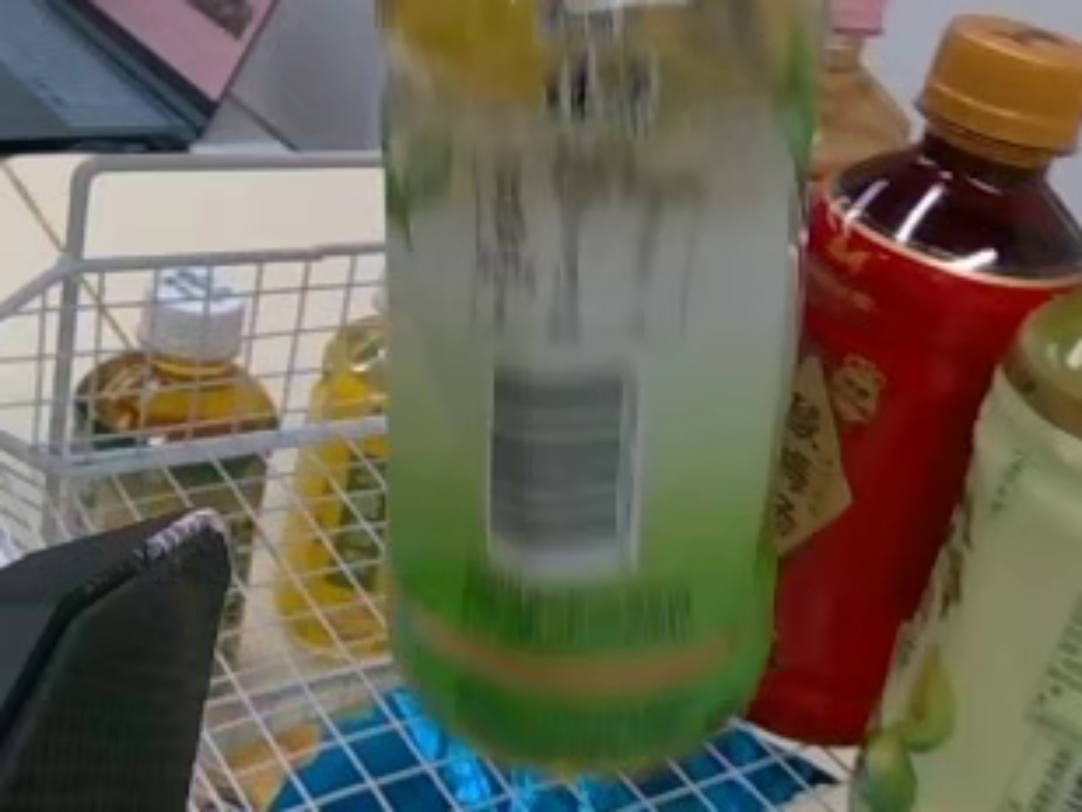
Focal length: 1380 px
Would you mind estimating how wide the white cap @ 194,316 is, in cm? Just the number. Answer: 3.0
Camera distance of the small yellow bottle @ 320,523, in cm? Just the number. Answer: 44.9
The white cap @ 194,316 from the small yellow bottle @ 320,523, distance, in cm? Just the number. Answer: 8.3
